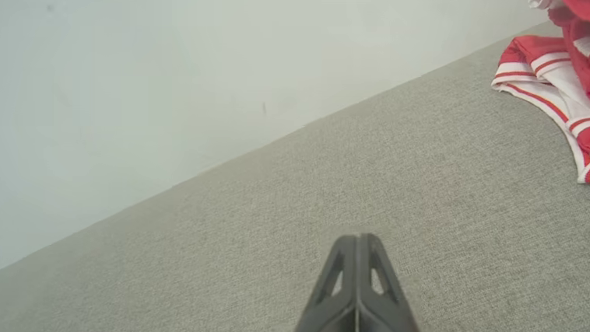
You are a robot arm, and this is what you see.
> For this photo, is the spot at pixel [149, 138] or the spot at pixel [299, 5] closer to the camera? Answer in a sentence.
Depth-wise, of the spot at pixel [149, 138] and the spot at pixel [299, 5], the nearer is the spot at pixel [299, 5].
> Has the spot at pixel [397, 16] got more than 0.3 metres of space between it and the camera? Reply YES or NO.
YES
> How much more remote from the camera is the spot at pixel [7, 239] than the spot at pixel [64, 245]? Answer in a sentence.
Subtracting the depth of the spot at pixel [64, 245] from that of the spot at pixel [7, 239] gives 0.280 metres.
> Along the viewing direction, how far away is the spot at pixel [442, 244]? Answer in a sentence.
The spot at pixel [442, 244] sits 0.196 metres from the camera.
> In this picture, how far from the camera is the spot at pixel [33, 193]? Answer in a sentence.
Seen from the camera, the spot at pixel [33, 193] lies at a depth of 0.739 metres.
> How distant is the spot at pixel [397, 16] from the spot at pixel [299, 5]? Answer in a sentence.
The vector from the spot at pixel [299, 5] to the spot at pixel [397, 16] has a length of 0.139 metres.
